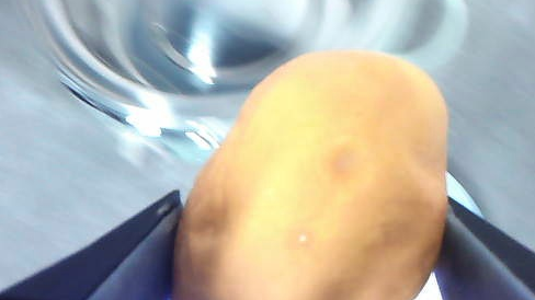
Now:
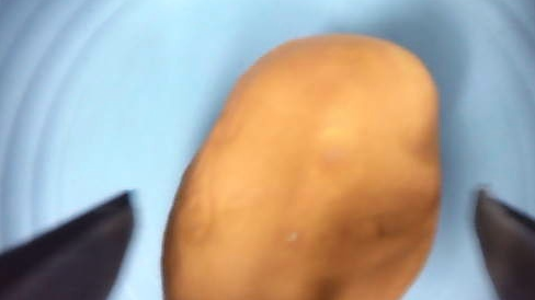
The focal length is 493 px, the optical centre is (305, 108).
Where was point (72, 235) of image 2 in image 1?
on the gripper
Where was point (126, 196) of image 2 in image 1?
on the gripper
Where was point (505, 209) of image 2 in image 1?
on the gripper
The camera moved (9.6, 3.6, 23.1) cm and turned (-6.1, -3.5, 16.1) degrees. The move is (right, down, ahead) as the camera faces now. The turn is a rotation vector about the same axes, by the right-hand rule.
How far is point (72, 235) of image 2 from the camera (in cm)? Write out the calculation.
Match in image 1: it moves with the camera, so can't triangulate
Estimated depth ≈ 10.1 cm
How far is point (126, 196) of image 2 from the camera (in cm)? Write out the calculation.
Match in image 1: it moves with the camera, so can't triangulate
Estimated depth ≈ 12.5 cm
